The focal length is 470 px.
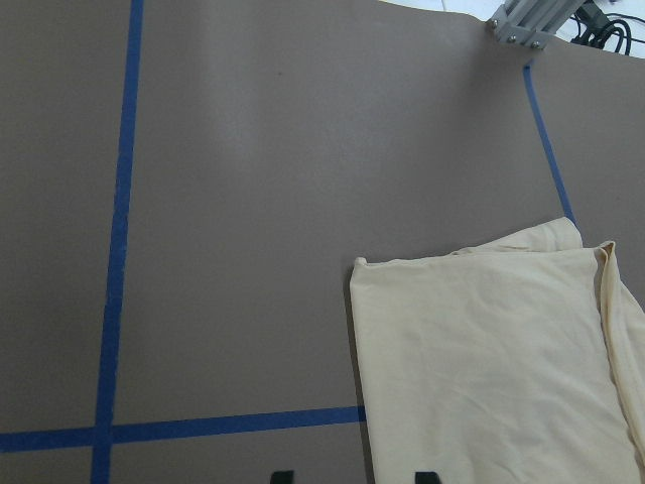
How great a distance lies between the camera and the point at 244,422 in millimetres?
292

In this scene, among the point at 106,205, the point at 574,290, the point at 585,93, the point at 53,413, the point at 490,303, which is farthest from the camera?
the point at 585,93

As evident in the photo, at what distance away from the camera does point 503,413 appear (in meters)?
0.342

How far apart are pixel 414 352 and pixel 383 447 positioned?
0.227 ft

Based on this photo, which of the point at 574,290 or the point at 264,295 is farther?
the point at 574,290

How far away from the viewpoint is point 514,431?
339mm

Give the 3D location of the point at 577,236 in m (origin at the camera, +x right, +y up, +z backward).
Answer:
(0.239, 0.008, -0.439)

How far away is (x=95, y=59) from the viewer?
14.18 inches

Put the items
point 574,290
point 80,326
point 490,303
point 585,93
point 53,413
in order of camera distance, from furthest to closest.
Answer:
1. point 585,93
2. point 574,290
3. point 490,303
4. point 80,326
5. point 53,413

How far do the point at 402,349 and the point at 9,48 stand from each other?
0.362 meters

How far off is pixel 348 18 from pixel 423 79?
0.314ft

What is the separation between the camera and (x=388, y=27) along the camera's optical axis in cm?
47.6

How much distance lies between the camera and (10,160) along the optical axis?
311mm

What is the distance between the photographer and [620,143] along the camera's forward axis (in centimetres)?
51.8

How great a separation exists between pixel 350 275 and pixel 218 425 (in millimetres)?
139

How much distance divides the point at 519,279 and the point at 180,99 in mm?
315

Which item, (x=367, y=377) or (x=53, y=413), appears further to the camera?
(x=367, y=377)

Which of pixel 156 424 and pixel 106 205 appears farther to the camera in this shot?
pixel 106 205

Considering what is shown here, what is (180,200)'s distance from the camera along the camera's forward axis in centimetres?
33.7

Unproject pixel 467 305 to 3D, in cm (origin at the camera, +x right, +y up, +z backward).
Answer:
(11.4, -4.8, -37.1)

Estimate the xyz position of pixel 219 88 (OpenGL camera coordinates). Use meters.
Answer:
(-0.085, 0.128, -0.385)

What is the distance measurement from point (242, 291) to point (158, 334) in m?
0.060

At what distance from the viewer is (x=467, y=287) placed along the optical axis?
1.238ft
